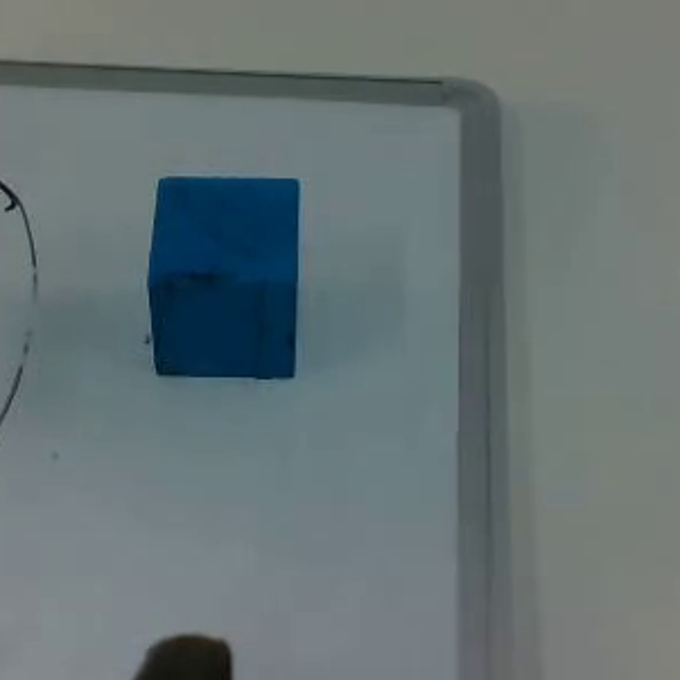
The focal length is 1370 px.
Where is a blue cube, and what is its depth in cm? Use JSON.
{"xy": [227, 276], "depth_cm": 43.8}
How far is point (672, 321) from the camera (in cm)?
49.4
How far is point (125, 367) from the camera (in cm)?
48.0
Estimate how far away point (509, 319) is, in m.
0.496
